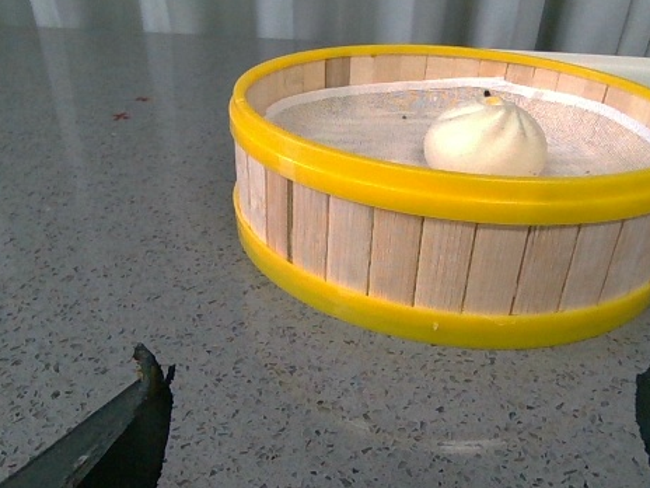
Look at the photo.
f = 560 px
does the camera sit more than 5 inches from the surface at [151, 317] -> Yes
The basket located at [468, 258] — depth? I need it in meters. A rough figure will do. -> Somewhere near 0.19 meters.
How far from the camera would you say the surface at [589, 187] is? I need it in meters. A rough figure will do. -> Looks like 0.18 meters.
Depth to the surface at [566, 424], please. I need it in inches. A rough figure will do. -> Depth: 7 inches.
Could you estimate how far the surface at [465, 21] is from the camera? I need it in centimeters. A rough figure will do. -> 74 centimeters or so.
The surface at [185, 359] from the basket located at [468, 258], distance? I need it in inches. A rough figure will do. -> approx 4 inches
